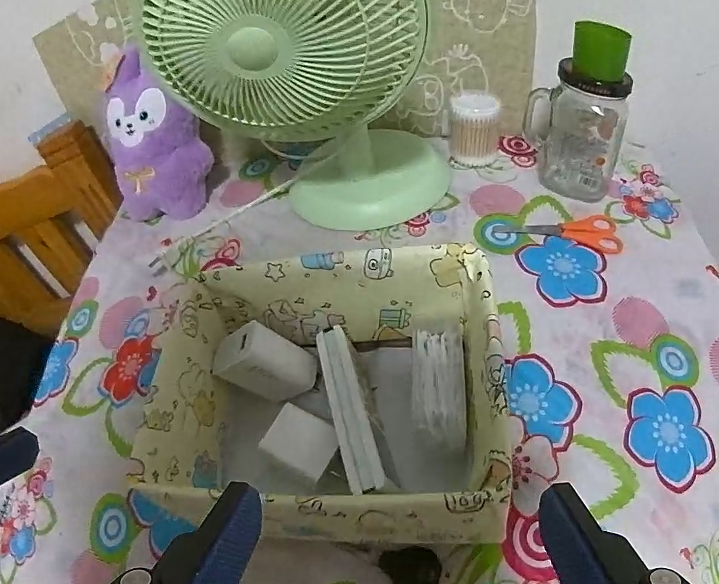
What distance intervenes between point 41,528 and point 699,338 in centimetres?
60.6

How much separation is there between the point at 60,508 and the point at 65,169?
0.44 meters

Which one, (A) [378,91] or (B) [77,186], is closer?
(A) [378,91]

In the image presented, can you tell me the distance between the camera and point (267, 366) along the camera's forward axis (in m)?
0.28

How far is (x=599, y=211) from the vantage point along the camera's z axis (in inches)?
16.27

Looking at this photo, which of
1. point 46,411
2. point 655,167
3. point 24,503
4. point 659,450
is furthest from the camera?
point 655,167

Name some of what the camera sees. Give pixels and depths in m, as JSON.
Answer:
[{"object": "pale yellow patterned box", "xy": [387, 514], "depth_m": 0.171}, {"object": "long white bar", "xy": [351, 405], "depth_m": 0.259}, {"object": "white cube adapter", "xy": [297, 441], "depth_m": 0.266}, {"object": "white charger", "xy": [265, 358], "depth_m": 0.276}]

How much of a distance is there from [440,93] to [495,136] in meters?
0.09

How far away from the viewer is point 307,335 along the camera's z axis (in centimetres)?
31.9

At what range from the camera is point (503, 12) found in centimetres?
40.9

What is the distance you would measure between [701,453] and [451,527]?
0.21m

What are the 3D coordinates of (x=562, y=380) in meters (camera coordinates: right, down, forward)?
(0.149, 0.061, 0.300)

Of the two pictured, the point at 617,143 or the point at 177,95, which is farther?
the point at 617,143

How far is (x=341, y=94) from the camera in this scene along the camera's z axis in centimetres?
29.6

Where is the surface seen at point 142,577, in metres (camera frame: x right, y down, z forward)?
(-0.045, 0.053, 0.067)

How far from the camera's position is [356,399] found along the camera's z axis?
10.28 inches

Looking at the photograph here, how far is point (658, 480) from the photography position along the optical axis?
236 millimetres

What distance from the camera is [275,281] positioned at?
0.29 metres
